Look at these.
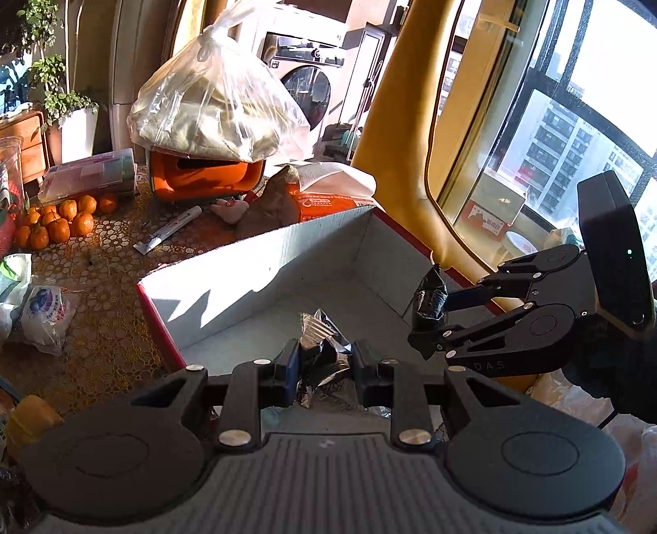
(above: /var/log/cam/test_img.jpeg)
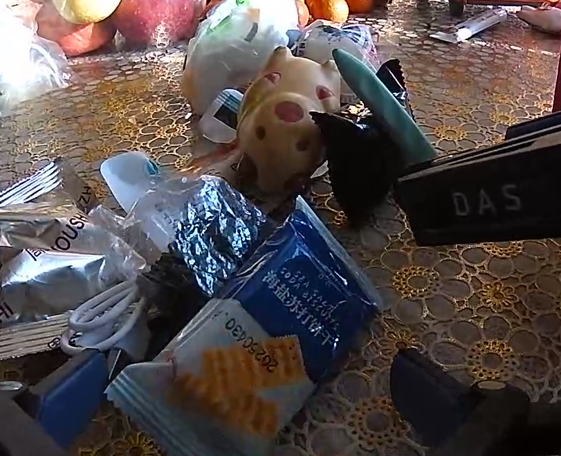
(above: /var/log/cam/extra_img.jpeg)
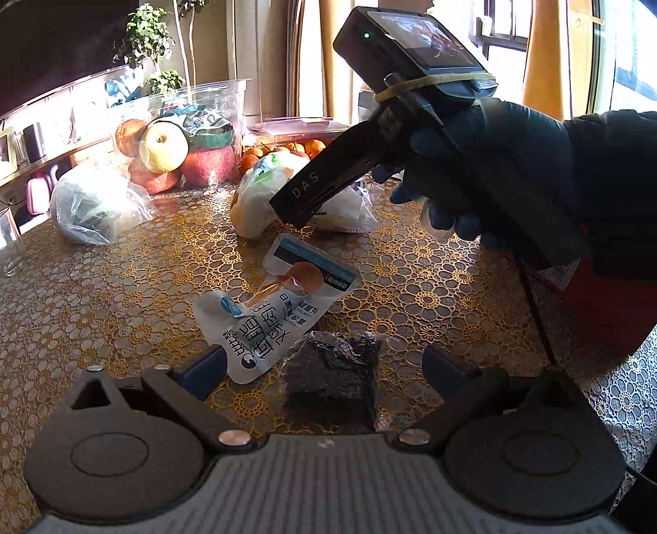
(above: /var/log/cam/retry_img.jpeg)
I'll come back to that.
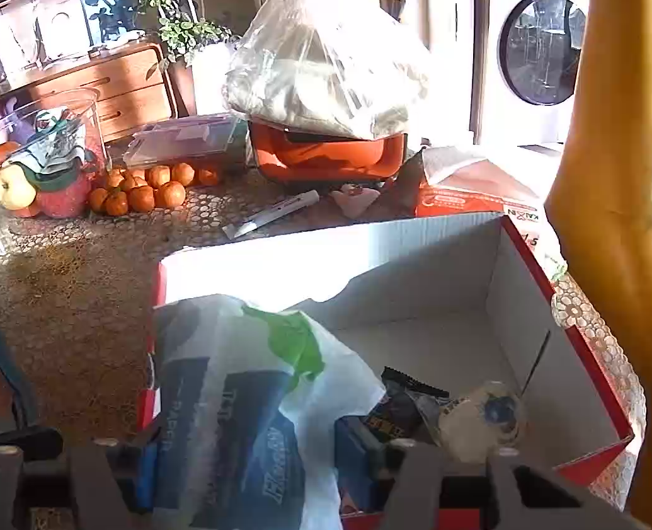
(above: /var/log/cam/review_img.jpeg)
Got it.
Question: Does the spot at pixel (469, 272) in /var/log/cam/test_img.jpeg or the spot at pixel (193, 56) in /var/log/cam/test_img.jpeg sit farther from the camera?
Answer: Of the spot at pixel (469, 272) in /var/log/cam/test_img.jpeg and the spot at pixel (193, 56) in /var/log/cam/test_img.jpeg, the one sitting further away is the spot at pixel (469, 272) in /var/log/cam/test_img.jpeg.

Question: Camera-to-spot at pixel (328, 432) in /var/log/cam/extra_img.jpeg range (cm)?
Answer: Measured from the camera, the spot at pixel (328, 432) in /var/log/cam/extra_img.jpeg is 15 cm away.

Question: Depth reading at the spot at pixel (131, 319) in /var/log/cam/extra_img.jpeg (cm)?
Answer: The camera sees the spot at pixel (131, 319) in /var/log/cam/extra_img.jpeg at a depth of 17 cm.

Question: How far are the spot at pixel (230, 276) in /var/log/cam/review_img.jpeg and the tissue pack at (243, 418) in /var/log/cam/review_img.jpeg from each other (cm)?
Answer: The segment joining the spot at pixel (230, 276) in /var/log/cam/review_img.jpeg and the tissue pack at (243, 418) in /var/log/cam/review_img.jpeg has a length of 26 cm.

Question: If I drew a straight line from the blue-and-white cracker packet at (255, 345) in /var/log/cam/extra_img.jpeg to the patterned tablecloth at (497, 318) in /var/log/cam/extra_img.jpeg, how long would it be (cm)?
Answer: Taking depth into account, the blue-and-white cracker packet at (255, 345) in /var/log/cam/extra_img.jpeg and the patterned tablecloth at (497, 318) in /var/log/cam/extra_img.jpeg are 10 cm apart.

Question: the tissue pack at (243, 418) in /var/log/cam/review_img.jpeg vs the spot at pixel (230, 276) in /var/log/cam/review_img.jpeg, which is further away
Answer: Ranking the tissue pack at (243, 418) in /var/log/cam/review_img.jpeg and the spot at pixel (230, 276) in /var/log/cam/review_img.jpeg by depth, the farther comes out as the spot at pixel (230, 276) in /var/log/cam/review_img.jpeg.

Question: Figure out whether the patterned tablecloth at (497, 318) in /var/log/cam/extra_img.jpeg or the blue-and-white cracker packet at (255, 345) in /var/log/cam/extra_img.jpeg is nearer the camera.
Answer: Weighing the blue-and-white cracker packet at (255, 345) in /var/log/cam/extra_img.jpeg against the patterned tablecloth at (497, 318) in /var/log/cam/extra_img.jpeg for camera distance, the nearer is the blue-and-white cracker packet.

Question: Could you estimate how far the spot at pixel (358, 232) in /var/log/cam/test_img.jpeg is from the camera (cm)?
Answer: The spot at pixel (358, 232) in /var/log/cam/test_img.jpeg is at a depth of 38 cm.

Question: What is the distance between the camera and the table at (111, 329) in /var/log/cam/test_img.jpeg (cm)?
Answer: Along the camera's viewing axis, the table at (111, 329) in /var/log/cam/test_img.jpeg is 27 cm out.

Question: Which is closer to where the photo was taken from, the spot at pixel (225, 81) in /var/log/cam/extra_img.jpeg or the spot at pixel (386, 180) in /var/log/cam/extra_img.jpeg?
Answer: Measured from the camera, the closer of the spot at pixel (225, 81) in /var/log/cam/extra_img.jpeg and the spot at pixel (386, 180) in /var/log/cam/extra_img.jpeg is the spot at pixel (386, 180) in /var/log/cam/extra_img.jpeg.

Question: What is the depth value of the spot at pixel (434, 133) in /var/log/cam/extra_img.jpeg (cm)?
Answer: Relative to the camera, the spot at pixel (434, 133) in /var/log/cam/extra_img.jpeg sits at a depth of 30 cm.

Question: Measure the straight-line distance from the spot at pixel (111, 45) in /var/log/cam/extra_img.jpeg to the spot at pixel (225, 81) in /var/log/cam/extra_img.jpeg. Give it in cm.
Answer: In the real scene, the spot at pixel (111, 45) in /var/log/cam/extra_img.jpeg and the spot at pixel (225, 81) in /var/log/cam/extra_img.jpeg are separated by 23 cm, point to point.

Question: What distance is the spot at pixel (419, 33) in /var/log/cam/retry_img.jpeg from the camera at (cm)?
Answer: Seen from the camera, the spot at pixel (419, 33) in /var/log/cam/retry_img.jpeg lies at a depth of 12 cm.

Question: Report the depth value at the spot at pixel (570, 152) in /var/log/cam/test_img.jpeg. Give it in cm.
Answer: The depth at the spot at pixel (570, 152) in /var/log/cam/test_img.jpeg is 156 cm.

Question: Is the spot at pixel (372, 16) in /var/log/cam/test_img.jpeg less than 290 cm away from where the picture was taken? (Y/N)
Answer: Y

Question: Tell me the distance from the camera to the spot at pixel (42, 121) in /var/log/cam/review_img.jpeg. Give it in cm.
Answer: The range from the camera to the spot at pixel (42, 121) in /var/log/cam/review_img.jpeg is 62 cm.

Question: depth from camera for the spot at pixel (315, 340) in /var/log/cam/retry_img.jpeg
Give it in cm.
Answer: The camera is separated from the spot at pixel (315, 340) in /var/log/cam/retry_img.jpeg by 16 cm.

